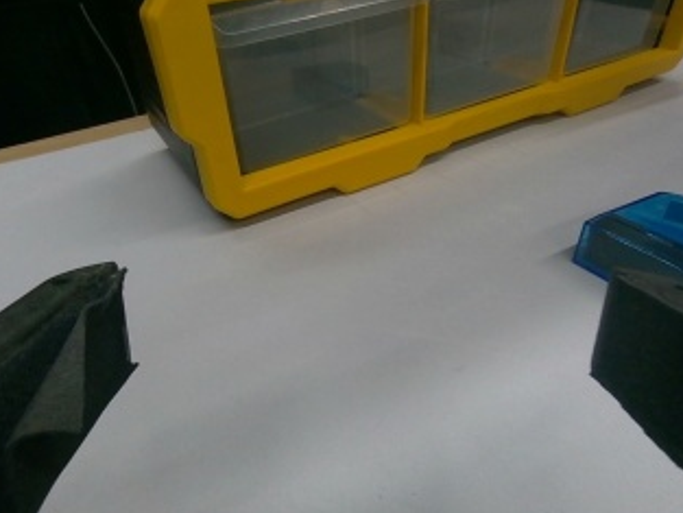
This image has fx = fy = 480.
**Question:** which is nearer, the spot at [409, 252] or the spot at [156, 400]
**Answer:** The spot at [156, 400].

**Question:** which is nearer, the spot at [487, 164] or the spot at [417, 361]
**Answer:** The spot at [417, 361].

**Question:** which is nearer, the spot at [533, 199] or the spot at [574, 332]
**Answer:** The spot at [574, 332].

